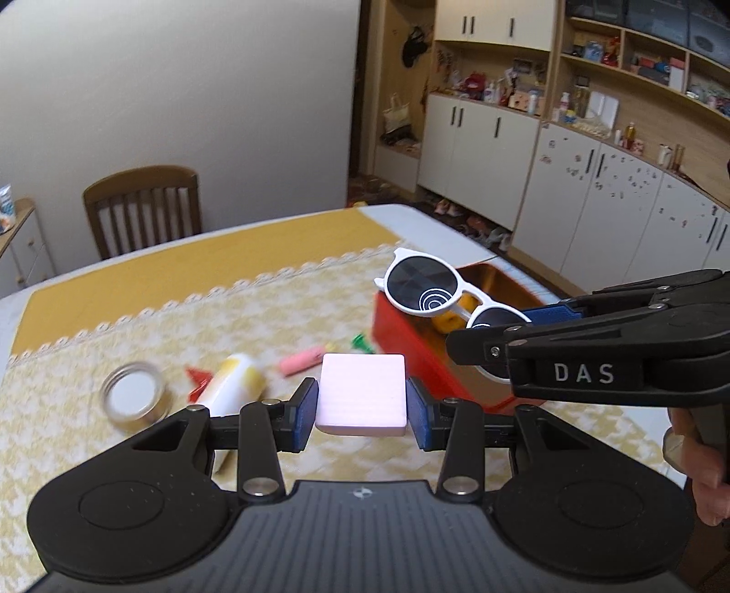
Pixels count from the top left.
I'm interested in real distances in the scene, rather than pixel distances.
**Question:** how far apart the spot at column 575, row 72 and the spot at column 554, row 542
**Answer:** 99.0 inches

**Question:** The spot at column 575, row 72 — depth?
**Answer:** 59.0 inches

**Question:** Tell me the distance from the viewpoint to the spot at column 333, row 491.
**Answer:** 2.3 inches

